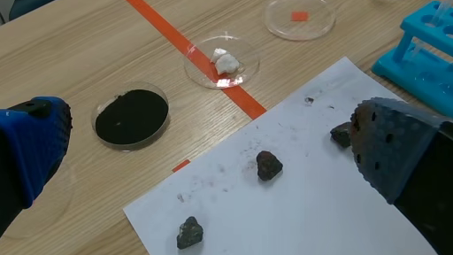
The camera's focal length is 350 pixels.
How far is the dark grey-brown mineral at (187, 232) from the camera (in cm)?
28.3
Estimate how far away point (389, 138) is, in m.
0.092
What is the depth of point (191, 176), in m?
0.340
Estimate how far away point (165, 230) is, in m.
0.311
